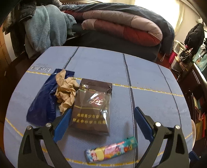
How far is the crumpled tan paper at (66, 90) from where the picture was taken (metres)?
0.111 metres.
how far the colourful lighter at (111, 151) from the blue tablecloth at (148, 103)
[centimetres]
12.5 centimetres.
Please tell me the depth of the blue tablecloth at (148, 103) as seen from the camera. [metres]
0.153 metres.
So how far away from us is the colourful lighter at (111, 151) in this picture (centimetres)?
8.2 centimetres.
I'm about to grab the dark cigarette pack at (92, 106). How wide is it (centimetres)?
5.0 centimetres.
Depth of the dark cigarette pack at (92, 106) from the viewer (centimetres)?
10.4 centimetres.
